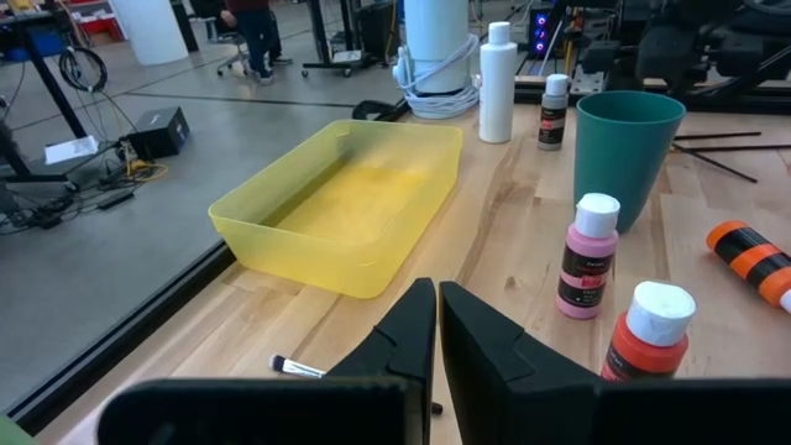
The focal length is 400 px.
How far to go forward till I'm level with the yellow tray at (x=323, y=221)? The gripper's remaining advance to be level with the yellow tray at (x=323, y=221) is 34.6 cm.
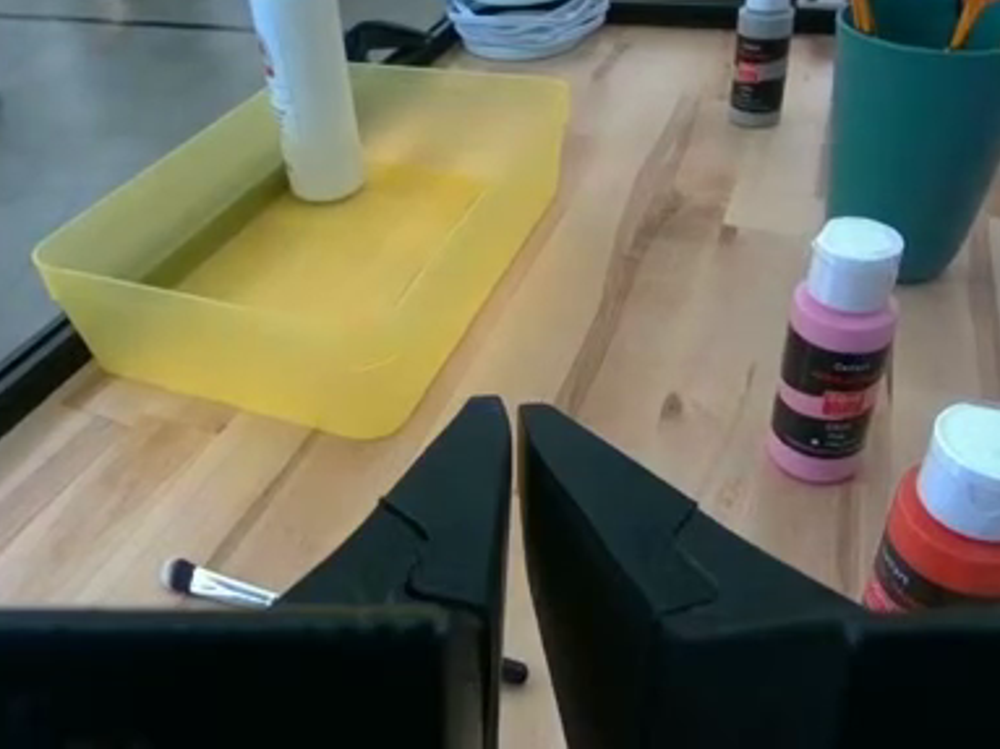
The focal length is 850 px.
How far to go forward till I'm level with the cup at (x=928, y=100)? The gripper's remaining advance to be level with the cup at (x=928, y=100) is 26.4 cm.
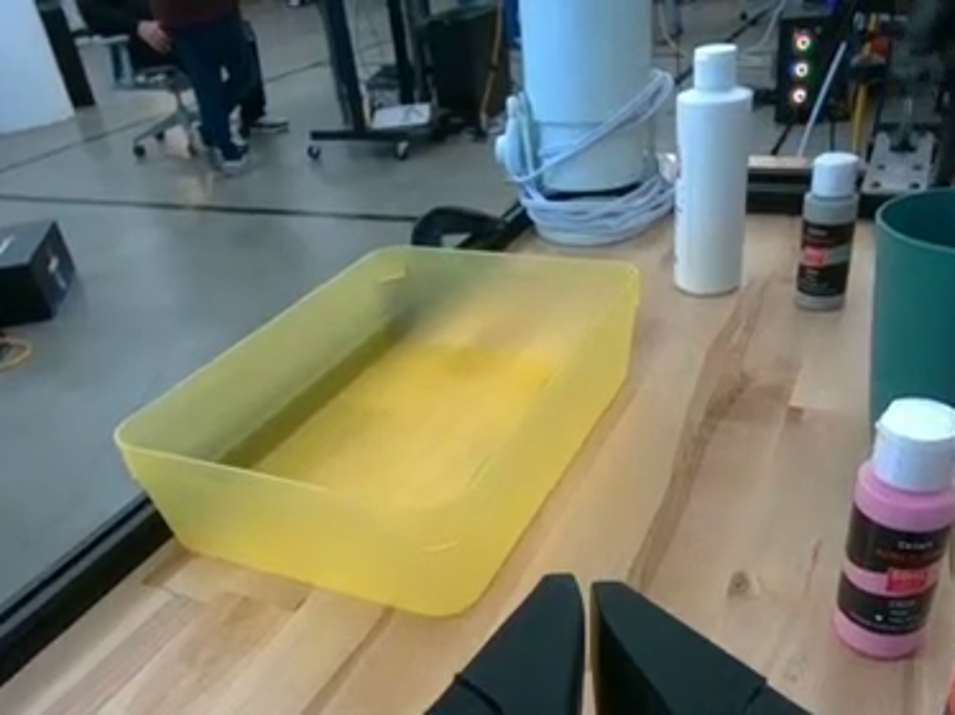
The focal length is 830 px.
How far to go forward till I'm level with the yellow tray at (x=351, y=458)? The gripper's remaining advance to be level with the yellow tray at (x=351, y=458) is 34.6 cm.
